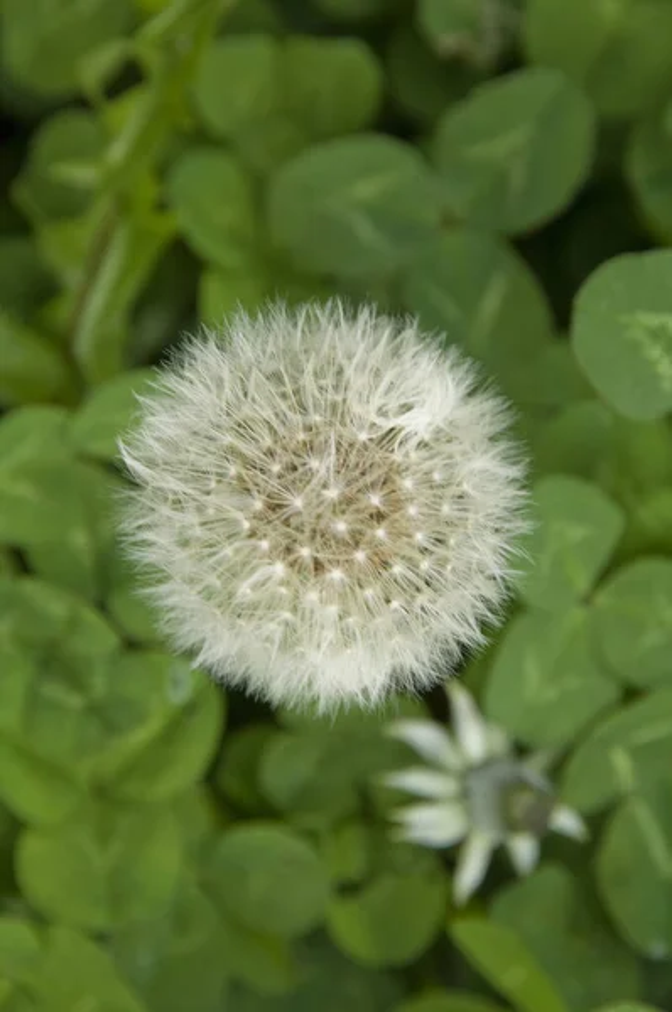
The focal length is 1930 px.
how far is the white dandelion puff at pixel (x=325, y=503) from the round green leaf at pixel (x=353, y=206) in real life
Use centimetres. Leave out the unit.
6
Looking at this photo, what's the depth of the round green leaf at pixel (x=353, y=206) in centimetres? Leave out the unit.
24
How far is the white dandelion puff at pixel (x=325, y=503) from where the picture was taken in centimetres? Leave out the unit.
20
I'd like the distance from the camera to the spot at pixel (x=321, y=263). Use centimetres. Leave out the unit.
24
